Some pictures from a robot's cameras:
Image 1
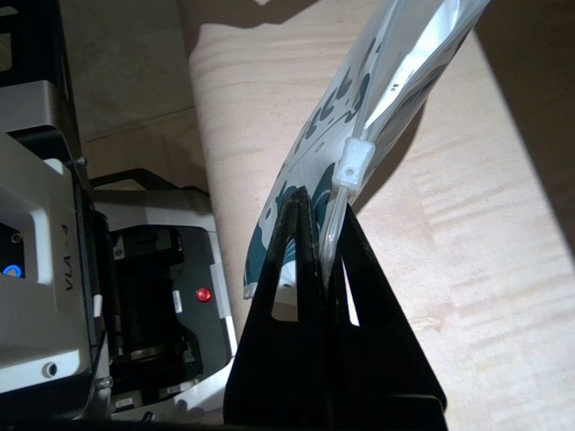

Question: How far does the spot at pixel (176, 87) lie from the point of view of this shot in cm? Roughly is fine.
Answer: 121 cm

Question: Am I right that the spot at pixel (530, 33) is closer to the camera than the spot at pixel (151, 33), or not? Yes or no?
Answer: yes

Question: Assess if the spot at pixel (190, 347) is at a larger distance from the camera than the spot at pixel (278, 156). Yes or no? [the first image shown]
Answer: yes

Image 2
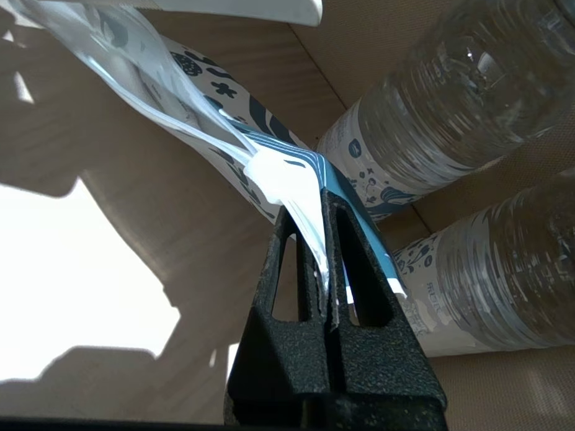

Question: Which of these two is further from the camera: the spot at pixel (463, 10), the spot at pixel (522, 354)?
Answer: the spot at pixel (522, 354)

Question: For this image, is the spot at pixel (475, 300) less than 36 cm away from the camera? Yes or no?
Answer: yes

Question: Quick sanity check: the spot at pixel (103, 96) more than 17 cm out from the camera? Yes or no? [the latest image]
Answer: yes

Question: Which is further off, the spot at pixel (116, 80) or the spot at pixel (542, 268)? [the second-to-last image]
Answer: the spot at pixel (116, 80)

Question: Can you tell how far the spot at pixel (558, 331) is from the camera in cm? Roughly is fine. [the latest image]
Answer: 17 cm

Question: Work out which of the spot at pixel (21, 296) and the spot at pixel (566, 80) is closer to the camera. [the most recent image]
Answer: the spot at pixel (566, 80)

